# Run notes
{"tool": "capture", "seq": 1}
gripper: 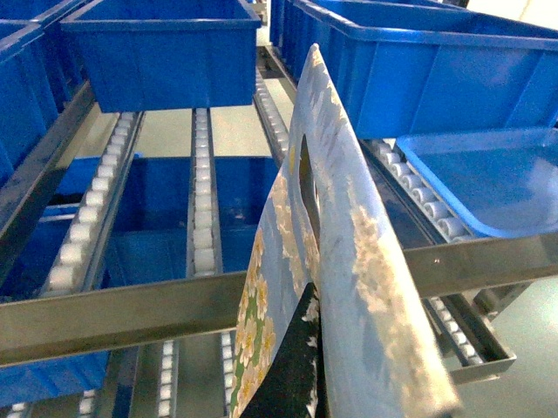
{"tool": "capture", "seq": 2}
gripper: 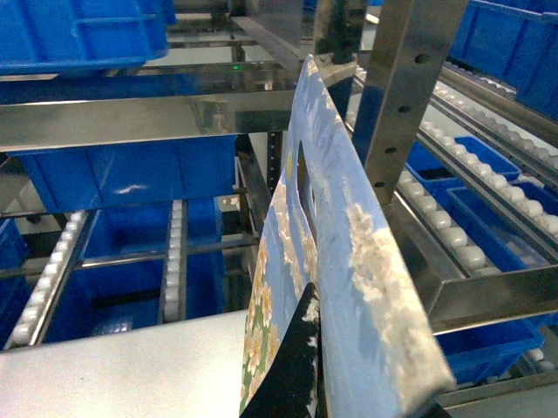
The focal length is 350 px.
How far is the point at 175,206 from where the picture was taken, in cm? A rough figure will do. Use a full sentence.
The depth at the point at 175,206 is 85 centimeters.
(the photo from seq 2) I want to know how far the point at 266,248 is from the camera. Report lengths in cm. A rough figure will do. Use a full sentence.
The range from the camera to the point at 266,248 is 18 centimeters.
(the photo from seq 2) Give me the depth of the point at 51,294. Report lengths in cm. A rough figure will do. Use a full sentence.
The point at 51,294 is at a depth of 63 centimeters.
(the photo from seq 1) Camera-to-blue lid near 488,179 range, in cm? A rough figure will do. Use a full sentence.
The depth of the blue lid near 488,179 is 53 centimeters.
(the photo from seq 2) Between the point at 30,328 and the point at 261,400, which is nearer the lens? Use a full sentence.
Comparing the point at 261,400 with the point at 30,328, the nearer to the camera is the point at 261,400.
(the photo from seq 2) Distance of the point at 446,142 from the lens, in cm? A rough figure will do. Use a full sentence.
The camera sees the point at 446,142 at a depth of 67 centimeters.
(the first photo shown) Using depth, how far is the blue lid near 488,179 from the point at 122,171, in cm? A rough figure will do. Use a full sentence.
The straight-line distance between the blue lid near 488,179 and the point at 122,171 is 59 centimeters.
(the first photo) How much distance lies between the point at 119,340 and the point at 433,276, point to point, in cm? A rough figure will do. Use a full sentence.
Measured point to point, the point at 119,340 and the point at 433,276 are 34 centimeters apart.
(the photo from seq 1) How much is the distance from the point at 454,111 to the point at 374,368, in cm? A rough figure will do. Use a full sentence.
The segment joining the point at 454,111 and the point at 374,368 has a length of 63 centimeters.
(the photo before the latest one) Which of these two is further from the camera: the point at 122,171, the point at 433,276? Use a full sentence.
Of the pair the point at 122,171 and the point at 433,276, the one farther out is the point at 122,171.
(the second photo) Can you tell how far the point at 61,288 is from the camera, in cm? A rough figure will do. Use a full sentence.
The camera sees the point at 61,288 at a depth of 65 centimeters.
